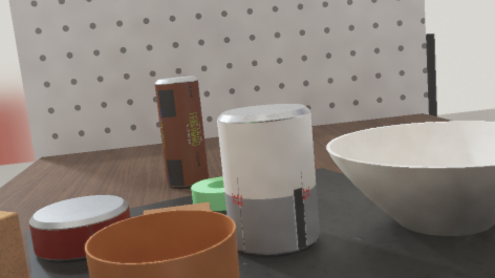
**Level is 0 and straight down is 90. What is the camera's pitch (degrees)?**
About 10 degrees.

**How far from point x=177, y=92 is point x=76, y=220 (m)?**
About 0.232 meters.

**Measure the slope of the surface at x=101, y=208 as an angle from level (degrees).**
About 1 degree.

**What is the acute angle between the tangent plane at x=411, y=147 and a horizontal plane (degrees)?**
About 53 degrees.

